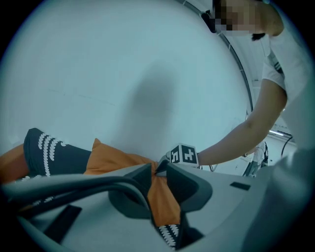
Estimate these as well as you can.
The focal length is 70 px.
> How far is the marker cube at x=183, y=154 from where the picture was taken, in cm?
19.7 centimetres
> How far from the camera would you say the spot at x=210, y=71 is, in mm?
508 millimetres
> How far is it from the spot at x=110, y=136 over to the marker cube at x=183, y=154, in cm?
36.1 centimetres
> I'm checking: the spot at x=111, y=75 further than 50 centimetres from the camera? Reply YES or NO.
NO
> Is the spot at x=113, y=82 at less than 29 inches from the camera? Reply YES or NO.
YES
